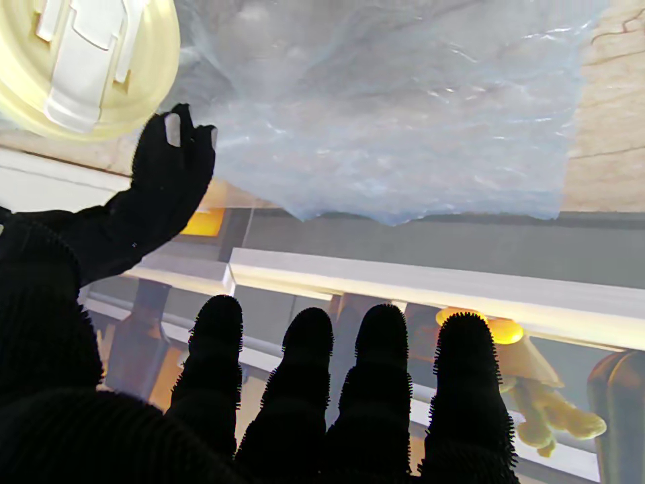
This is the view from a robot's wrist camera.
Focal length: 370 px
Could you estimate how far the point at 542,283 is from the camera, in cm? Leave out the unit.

46.7

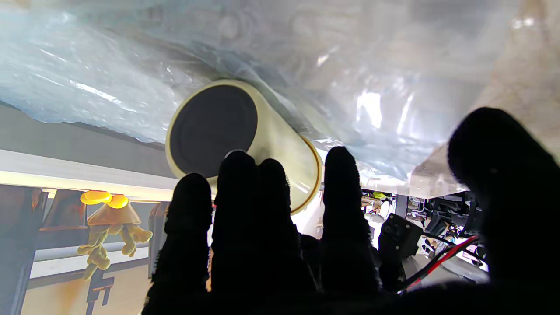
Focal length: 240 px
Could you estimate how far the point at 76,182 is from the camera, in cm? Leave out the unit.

45.6

